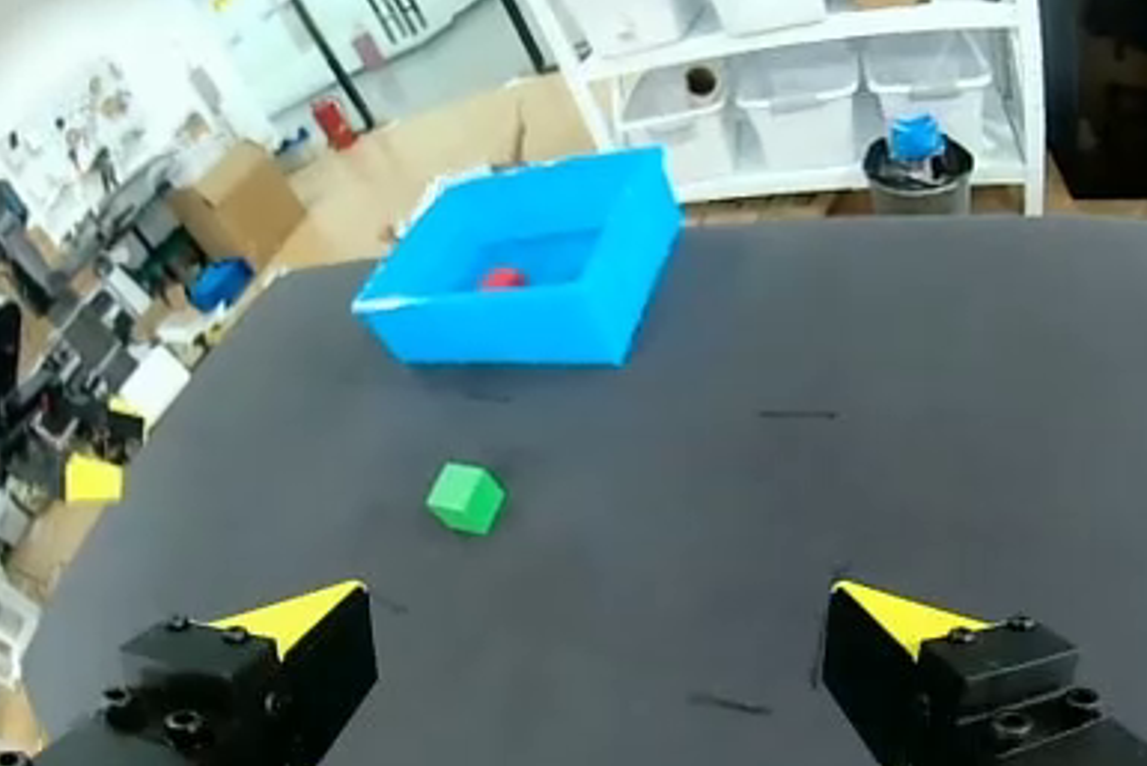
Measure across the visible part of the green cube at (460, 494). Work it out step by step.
Real size ≈ 4.5 cm
Endpoints: (433, 481), (499, 515)
Size in pixels = √((499 − 433)² + (515 − 481)²) = 74 px
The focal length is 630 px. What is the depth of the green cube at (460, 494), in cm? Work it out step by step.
Distance from the camera = focal length × real size ÷ size in pixels = 630 × 4.5 ÷ 74 = 38.3 cm
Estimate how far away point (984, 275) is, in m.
0.35
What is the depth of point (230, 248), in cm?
298.1
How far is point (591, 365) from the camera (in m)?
0.43
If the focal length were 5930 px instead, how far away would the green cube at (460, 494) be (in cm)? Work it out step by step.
Distance from the camera = focal length × real size ÷ size in pixels = 5930 × 4.5 ÷ 74 = 360.6 cm
